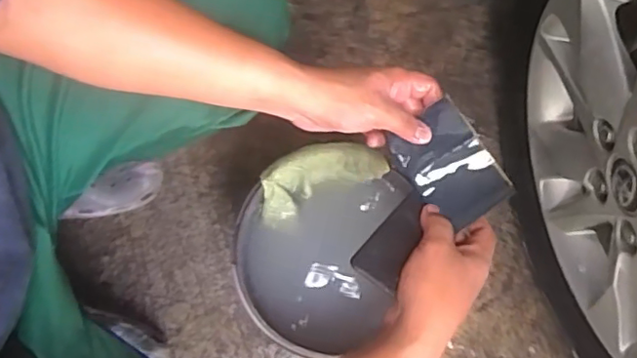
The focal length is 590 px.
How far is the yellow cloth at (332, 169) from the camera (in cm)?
67.7
